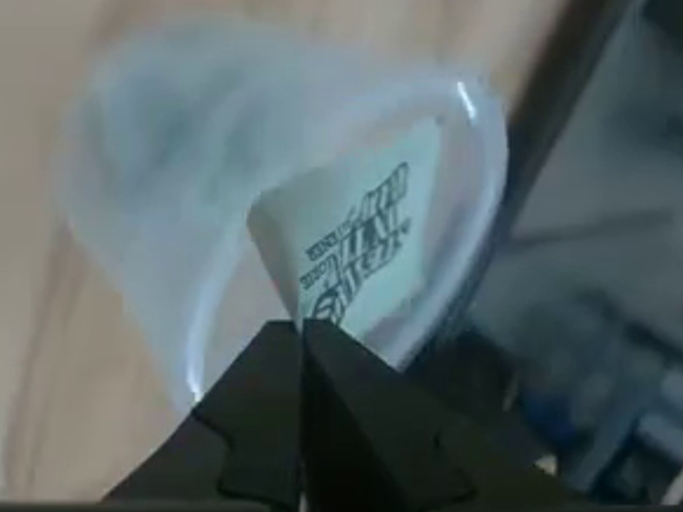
### farther from camera: the spot at [299, 362] or the spot at [76, 395]?
(A) the spot at [299, 362]
(B) the spot at [76, 395]
(B)

### Along the viewing direction, how far away is the spot at [327, 449]?
(A) 8.7 centimeters
(B) 1.9 centimeters
(C) 3.2 centimeters
(D) 5.3 centimeters
(A)

### how far away is the spot at [343, 203] from the camera in this shot
(A) 11.9 centimeters
(B) 17.8 centimeters
(C) 8.0 centimeters
(A)

### Which one is closer to the lens, the spot at [397, 419] or the spot at [402, 198], in this image?
(A) the spot at [397, 419]
(B) the spot at [402, 198]
(A)

### From the camera, how far is the spot at [341, 393]?
(A) 8.3 centimeters
(B) 18.0 centimeters
(C) 85.0 centimeters
(D) 39.1 centimeters
(A)

